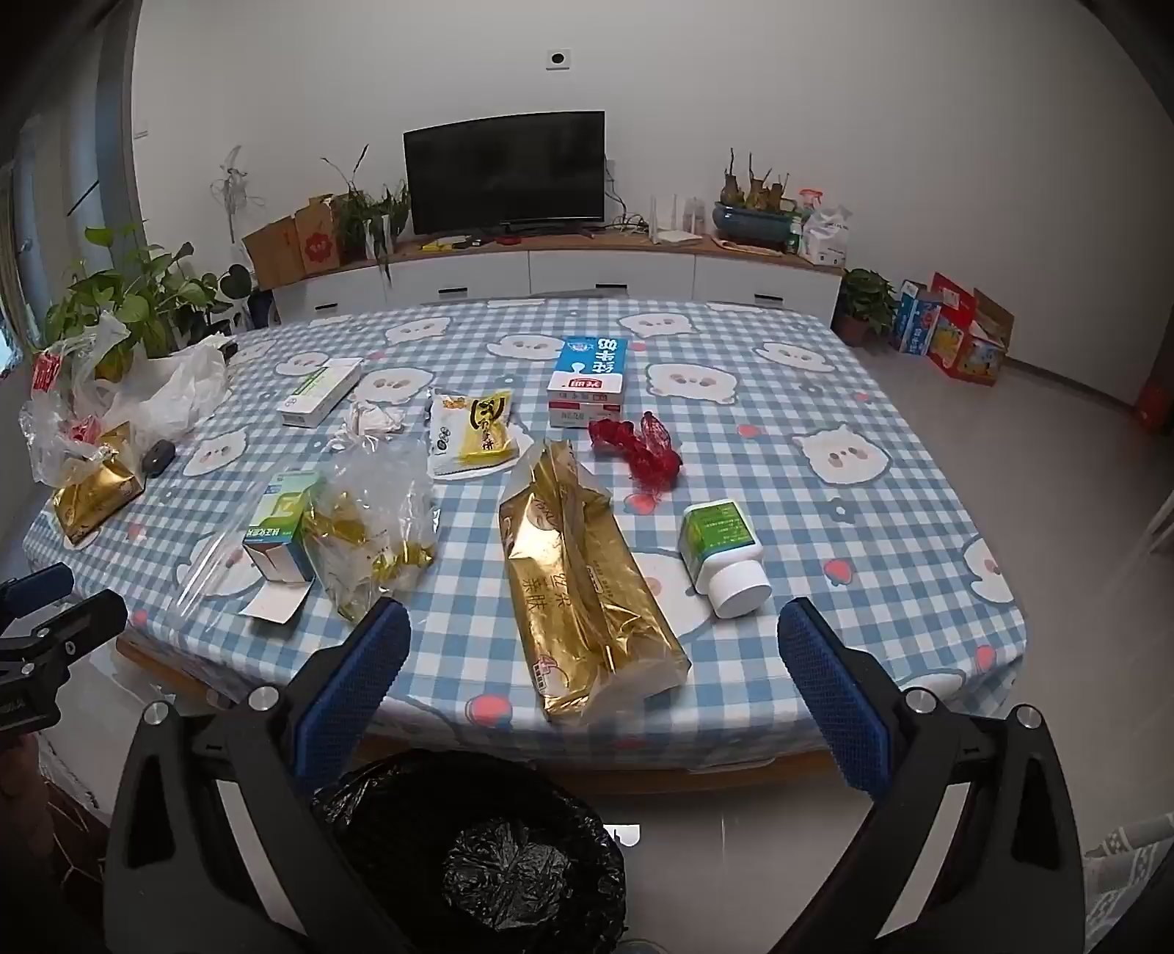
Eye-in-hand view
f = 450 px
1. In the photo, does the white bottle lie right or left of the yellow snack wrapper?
right
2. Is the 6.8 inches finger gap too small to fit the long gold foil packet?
Nope.
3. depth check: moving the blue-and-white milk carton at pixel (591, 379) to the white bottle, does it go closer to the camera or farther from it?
closer
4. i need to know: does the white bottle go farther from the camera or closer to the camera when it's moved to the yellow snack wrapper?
farther
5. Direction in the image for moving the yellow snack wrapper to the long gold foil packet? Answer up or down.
down
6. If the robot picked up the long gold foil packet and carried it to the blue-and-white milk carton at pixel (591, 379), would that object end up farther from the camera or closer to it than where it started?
farther
